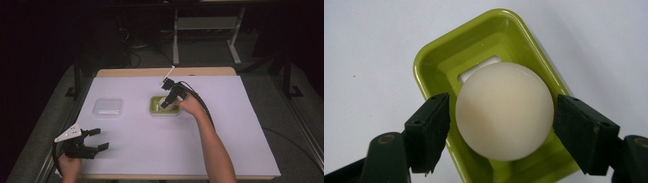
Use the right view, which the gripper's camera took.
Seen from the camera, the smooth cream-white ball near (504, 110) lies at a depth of 0.105 metres.
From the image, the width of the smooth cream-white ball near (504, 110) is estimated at 0.058 metres.
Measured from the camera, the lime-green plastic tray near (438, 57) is 0.136 metres away.
